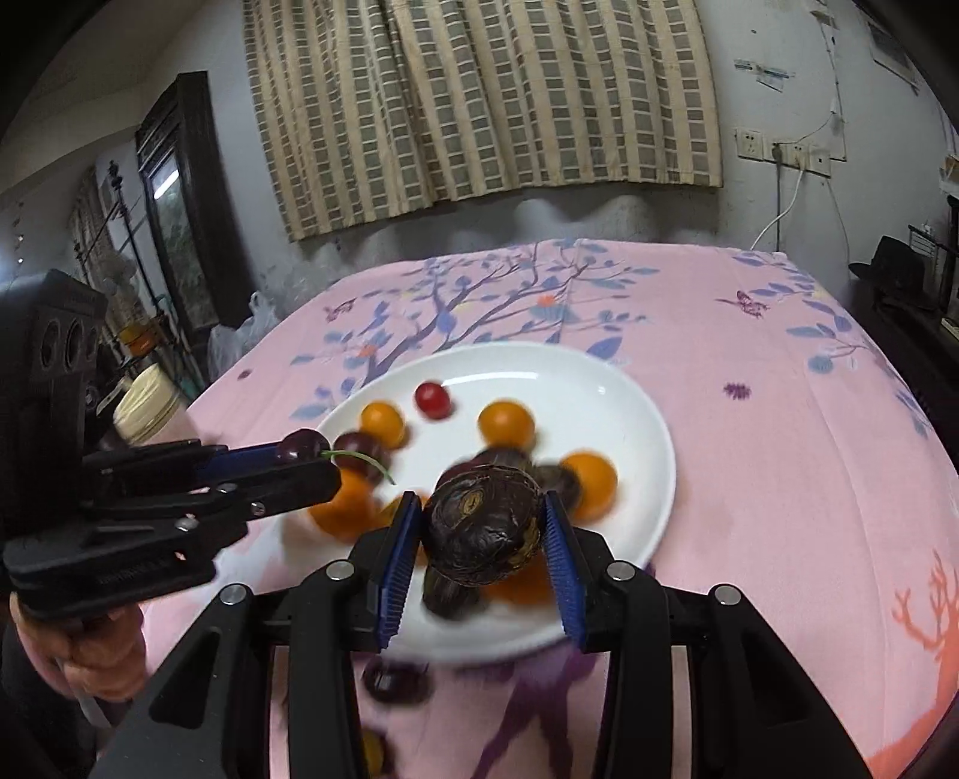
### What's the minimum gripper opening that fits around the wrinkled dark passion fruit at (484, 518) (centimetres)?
3.6 centimetres.

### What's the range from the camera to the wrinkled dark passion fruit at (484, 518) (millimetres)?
104 millimetres.

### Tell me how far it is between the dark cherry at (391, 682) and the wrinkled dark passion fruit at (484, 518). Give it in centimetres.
10.6 centimetres.

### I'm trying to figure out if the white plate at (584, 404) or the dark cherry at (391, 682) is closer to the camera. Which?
The dark cherry.

